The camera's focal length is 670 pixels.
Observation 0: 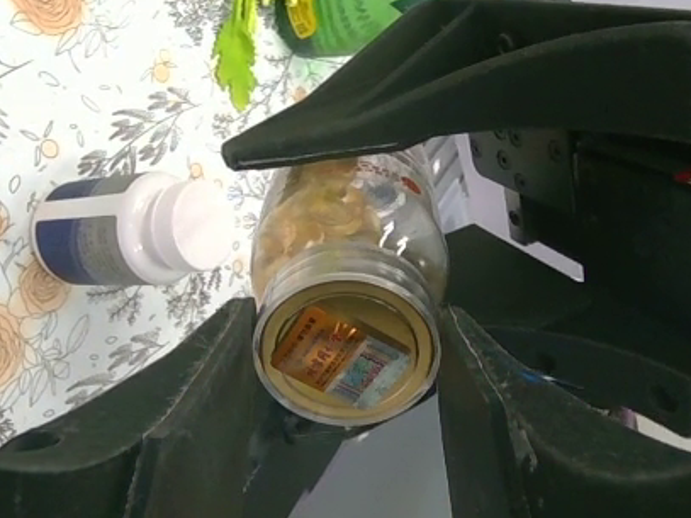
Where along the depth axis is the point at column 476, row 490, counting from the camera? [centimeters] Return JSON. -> {"value_cm": 10.3}
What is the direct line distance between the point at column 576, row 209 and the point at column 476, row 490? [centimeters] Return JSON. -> {"value_cm": 10.1}
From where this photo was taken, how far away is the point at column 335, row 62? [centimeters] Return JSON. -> {"value_cm": 54.2}
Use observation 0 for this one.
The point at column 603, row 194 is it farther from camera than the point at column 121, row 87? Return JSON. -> {"value": false}
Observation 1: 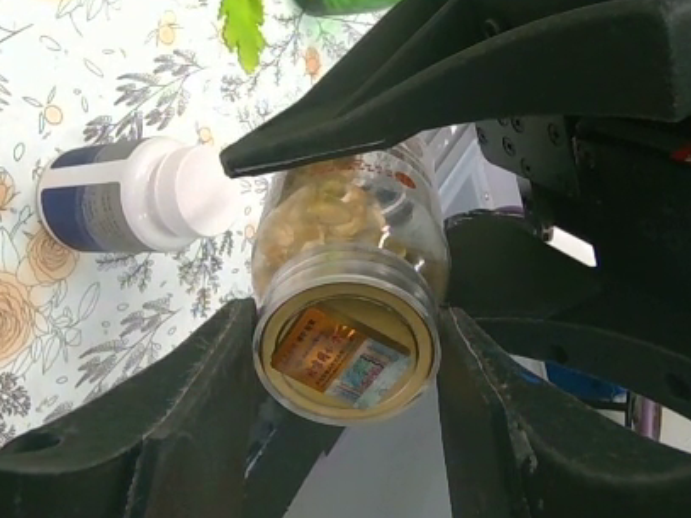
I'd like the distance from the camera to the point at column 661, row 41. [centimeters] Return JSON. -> {"value_cm": 10.9}
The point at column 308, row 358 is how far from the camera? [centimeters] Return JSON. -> {"value_cm": 14.0}
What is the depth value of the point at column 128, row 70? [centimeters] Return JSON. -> {"value_cm": 34.7}
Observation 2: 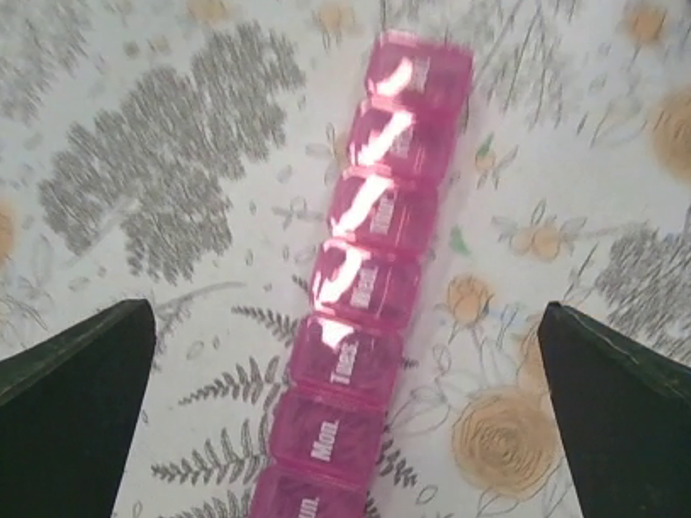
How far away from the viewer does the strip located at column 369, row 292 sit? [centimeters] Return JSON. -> {"value_cm": 24.9}
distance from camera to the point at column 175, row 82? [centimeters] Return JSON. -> {"value_cm": 29.3}
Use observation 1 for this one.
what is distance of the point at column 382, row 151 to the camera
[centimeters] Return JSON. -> {"value_cm": 17.4}
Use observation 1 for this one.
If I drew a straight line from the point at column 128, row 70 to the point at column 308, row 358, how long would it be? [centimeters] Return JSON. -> {"value_cm": 26.2}
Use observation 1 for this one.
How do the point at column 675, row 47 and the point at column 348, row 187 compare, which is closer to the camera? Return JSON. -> {"value": "point at column 675, row 47"}
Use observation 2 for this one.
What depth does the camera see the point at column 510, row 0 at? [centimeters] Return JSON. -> {"value_cm": 28.2}
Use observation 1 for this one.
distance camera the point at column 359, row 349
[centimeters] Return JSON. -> {"value_cm": 13.9}
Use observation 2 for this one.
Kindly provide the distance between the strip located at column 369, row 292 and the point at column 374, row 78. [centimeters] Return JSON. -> {"value_cm": 8.4}
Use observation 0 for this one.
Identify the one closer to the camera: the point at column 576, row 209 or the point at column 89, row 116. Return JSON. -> {"value": "point at column 576, row 209"}
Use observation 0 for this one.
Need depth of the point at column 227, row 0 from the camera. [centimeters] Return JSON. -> {"value_cm": 42.8}
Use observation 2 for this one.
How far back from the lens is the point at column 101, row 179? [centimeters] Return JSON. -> {"value_cm": 29.1}
